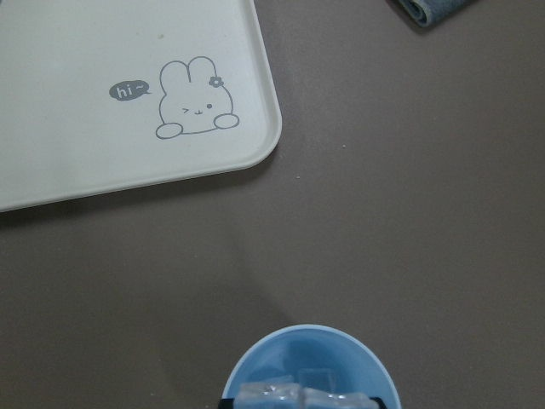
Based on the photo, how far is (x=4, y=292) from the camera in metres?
0.25

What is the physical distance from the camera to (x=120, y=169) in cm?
27.2

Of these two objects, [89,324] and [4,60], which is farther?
[4,60]

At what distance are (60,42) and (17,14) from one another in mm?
43

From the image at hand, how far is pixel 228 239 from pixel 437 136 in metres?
0.17

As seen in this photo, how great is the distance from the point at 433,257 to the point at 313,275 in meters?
0.08

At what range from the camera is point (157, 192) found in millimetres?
271

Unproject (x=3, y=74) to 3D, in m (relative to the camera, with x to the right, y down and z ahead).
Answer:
(-0.196, -0.097, 0.287)

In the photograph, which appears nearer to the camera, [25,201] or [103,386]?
[103,386]

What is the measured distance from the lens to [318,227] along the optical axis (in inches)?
10.63

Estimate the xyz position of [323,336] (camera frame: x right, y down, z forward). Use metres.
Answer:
(0.028, 0.072, 0.219)

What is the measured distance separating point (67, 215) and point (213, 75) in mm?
143

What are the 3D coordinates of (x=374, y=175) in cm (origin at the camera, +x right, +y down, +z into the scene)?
(7.2, -2.2, 28.3)

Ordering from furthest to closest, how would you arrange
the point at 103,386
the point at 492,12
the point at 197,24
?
the point at 492,12 → the point at 197,24 → the point at 103,386

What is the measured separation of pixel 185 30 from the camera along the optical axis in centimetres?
30.6

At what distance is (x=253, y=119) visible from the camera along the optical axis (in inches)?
11.34

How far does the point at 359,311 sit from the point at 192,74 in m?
0.21

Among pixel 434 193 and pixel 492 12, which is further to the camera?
pixel 492 12

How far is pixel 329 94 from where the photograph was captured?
0.30 metres

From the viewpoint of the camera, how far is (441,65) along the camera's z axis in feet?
1.02

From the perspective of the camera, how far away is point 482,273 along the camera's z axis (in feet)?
0.88

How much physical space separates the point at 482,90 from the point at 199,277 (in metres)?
0.26

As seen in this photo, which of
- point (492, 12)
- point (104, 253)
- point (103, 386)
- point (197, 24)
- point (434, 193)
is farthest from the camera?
point (492, 12)
